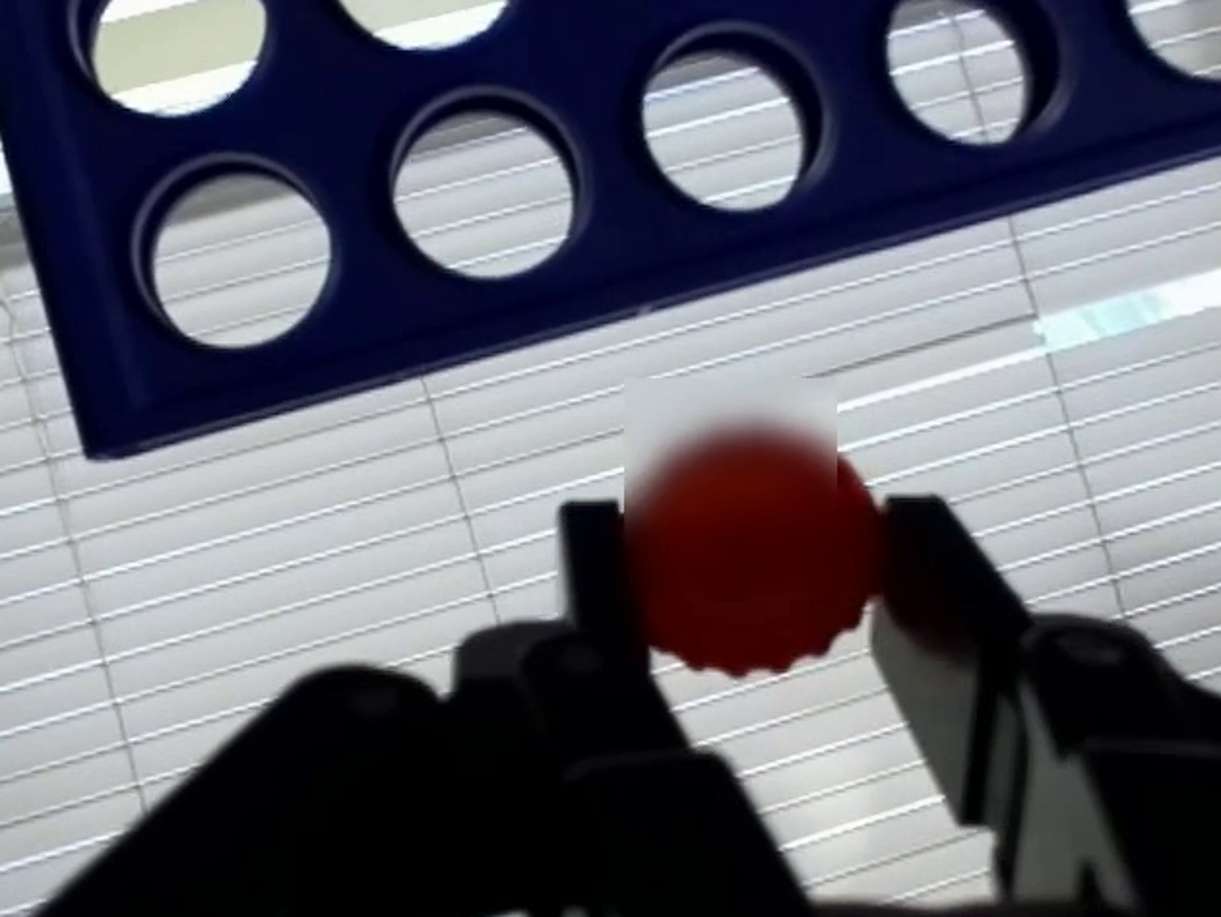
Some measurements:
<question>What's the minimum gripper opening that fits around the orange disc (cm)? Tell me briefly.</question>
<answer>Looks like 2.9 centimetres.</answer>
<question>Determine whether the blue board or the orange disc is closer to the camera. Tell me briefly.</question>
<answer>the orange disc</answer>
